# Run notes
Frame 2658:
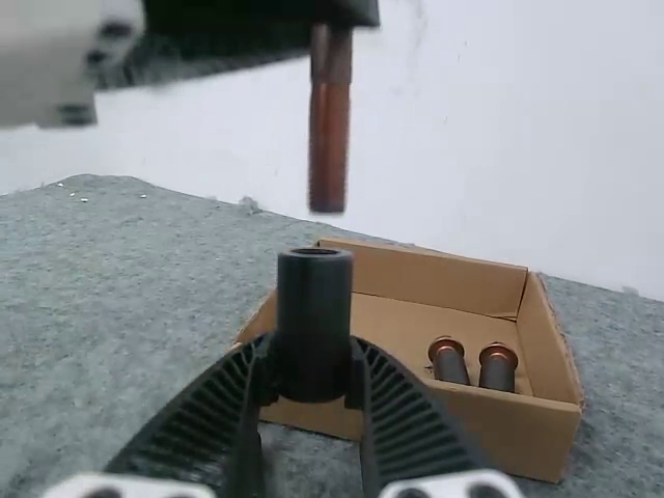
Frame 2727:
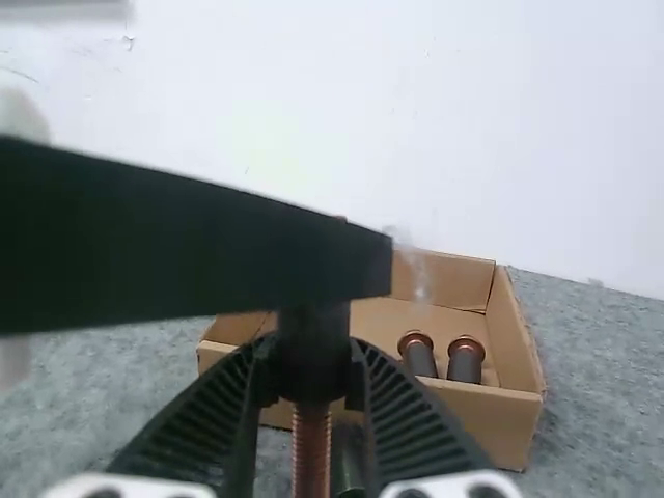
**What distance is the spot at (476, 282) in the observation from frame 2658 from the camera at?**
0.348 m

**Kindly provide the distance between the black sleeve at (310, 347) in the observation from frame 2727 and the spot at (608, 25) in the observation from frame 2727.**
0.384 m

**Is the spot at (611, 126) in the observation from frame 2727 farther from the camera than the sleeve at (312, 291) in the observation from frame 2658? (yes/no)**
Yes

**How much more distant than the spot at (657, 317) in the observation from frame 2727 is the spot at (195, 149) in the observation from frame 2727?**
0.189 m

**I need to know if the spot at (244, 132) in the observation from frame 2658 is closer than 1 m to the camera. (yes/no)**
Yes

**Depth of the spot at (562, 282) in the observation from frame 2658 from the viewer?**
0.414 m

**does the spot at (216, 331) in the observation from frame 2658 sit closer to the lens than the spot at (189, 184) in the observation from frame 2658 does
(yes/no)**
Yes

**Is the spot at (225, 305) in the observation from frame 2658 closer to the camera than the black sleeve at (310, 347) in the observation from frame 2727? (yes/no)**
No

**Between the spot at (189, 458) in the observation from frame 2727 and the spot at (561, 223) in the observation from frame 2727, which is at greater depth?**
The spot at (561, 223) in the observation from frame 2727

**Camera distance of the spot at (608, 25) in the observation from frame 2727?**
0.359 m

